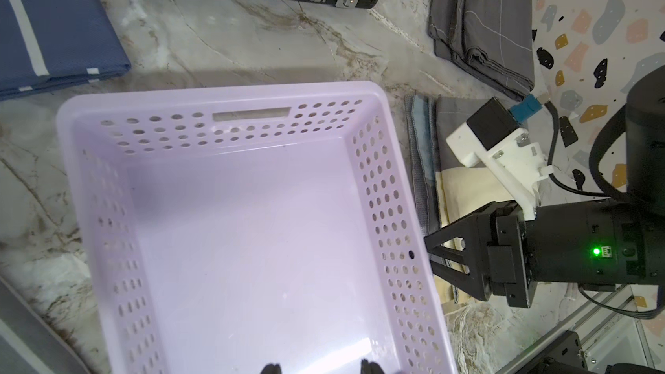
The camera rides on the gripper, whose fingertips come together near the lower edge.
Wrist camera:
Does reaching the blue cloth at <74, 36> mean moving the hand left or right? Relative to my fingers, the blue cloth at <74, 36> is on my left.
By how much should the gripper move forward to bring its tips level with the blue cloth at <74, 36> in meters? Moving straight along its axis, the tool tip reaches the level of the blue cloth at <74, 36> after 0.206 m.
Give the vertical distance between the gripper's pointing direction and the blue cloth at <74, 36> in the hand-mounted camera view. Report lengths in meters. The up/down offset of the blue cloth at <74, 36> from the tool axis, in the gripper's own frame, is 0.119 m up.
